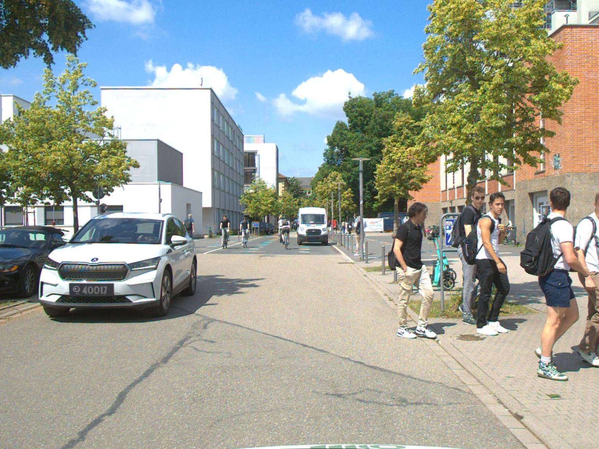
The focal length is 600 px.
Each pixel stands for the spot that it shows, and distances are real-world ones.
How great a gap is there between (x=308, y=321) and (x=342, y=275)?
804 cm

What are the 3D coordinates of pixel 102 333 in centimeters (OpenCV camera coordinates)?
(-275, 145, 857)

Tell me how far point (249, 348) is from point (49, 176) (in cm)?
2287

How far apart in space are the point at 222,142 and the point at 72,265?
2774 inches

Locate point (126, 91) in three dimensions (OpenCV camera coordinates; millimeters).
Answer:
(-19271, -14202, 68361)

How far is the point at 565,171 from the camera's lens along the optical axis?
24764mm

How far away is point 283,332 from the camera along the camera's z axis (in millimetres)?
8527

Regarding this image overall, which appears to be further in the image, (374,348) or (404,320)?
(404,320)

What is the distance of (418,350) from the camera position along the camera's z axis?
7.20 m

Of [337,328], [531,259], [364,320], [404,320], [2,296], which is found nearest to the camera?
[531,259]

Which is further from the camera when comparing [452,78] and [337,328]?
[452,78]

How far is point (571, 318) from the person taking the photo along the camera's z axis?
19.5ft

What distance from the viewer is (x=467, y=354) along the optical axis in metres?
7.08

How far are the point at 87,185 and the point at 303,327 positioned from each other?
24.9 metres

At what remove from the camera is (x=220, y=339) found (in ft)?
26.4

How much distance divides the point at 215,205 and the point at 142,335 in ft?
207

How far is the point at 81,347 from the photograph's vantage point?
7505 mm

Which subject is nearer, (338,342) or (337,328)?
(338,342)

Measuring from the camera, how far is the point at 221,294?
1279cm

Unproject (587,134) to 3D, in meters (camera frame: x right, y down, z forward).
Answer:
(12.01, -3.58, 24.71)

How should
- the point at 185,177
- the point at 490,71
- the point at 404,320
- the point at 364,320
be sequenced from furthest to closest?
1. the point at 185,177
2. the point at 490,71
3. the point at 364,320
4. the point at 404,320

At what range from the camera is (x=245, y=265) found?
2121cm

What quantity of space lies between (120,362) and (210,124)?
63.5 meters
